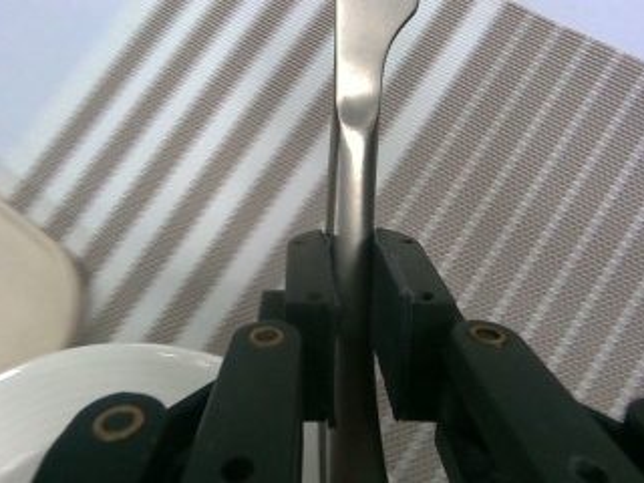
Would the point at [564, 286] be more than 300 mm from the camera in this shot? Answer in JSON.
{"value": false}
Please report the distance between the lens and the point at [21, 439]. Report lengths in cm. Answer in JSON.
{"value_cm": 14.1}
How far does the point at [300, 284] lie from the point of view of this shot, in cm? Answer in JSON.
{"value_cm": 8.3}
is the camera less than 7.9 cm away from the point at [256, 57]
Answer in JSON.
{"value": false}
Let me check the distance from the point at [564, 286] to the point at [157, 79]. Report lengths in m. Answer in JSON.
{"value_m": 0.190}
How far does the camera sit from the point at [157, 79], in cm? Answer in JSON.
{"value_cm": 19.4}
